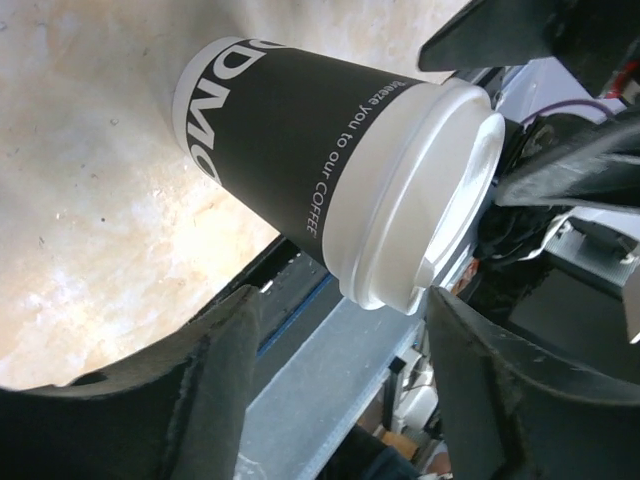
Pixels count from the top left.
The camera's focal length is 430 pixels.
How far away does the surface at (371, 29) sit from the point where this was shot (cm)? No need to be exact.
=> 27
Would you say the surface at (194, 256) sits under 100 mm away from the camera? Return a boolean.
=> False
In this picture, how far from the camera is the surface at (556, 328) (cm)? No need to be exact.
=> 423
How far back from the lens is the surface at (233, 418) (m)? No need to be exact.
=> 0.12
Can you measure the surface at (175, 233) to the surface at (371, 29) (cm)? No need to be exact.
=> 17
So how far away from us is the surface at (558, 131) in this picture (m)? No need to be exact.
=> 0.39
